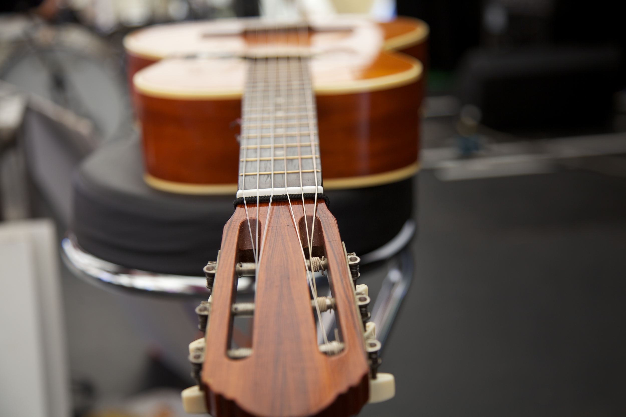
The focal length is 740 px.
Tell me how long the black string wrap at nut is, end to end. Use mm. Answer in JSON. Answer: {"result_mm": 61}
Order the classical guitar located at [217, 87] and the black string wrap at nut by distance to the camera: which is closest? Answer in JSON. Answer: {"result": "black string wrap at nut"}
